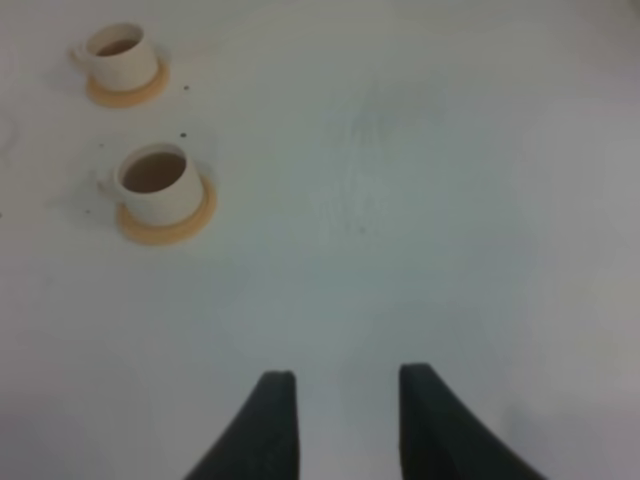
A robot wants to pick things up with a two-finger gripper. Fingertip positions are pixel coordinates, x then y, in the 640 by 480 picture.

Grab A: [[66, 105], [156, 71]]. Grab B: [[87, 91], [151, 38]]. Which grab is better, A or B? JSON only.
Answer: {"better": "B", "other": "slips"}

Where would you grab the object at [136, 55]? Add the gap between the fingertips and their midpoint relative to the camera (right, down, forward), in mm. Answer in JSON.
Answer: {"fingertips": [[75, 79], [165, 50]], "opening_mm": 87, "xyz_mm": [-184, -168, 571]}

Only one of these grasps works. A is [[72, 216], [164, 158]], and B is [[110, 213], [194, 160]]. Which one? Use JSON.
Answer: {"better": "B", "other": "slips"}

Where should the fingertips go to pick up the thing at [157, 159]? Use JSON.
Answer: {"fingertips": [[113, 214], [213, 176]]}

